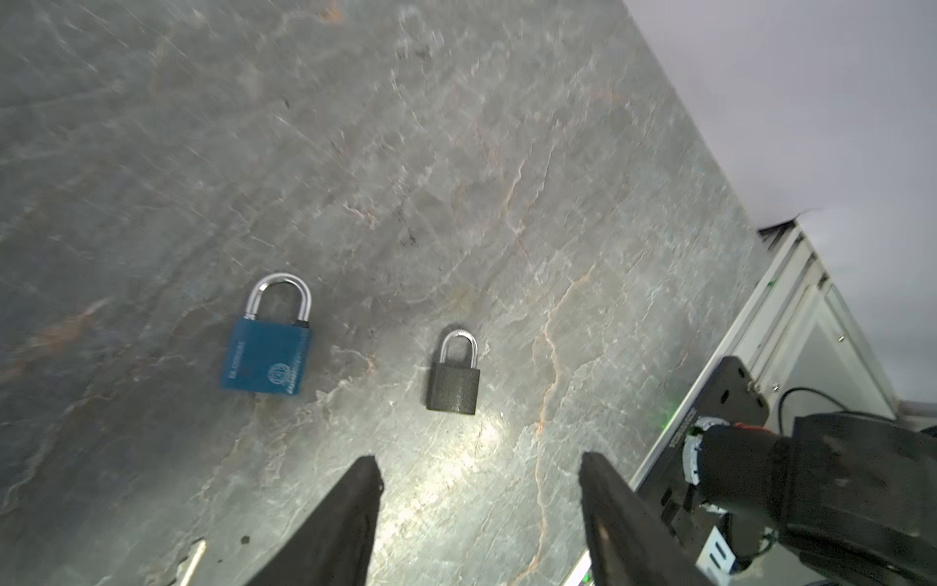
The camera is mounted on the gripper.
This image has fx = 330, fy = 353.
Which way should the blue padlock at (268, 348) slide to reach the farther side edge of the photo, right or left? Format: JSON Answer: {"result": "right"}
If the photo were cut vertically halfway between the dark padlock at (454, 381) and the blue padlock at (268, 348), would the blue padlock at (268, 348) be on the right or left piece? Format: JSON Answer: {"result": "left"}
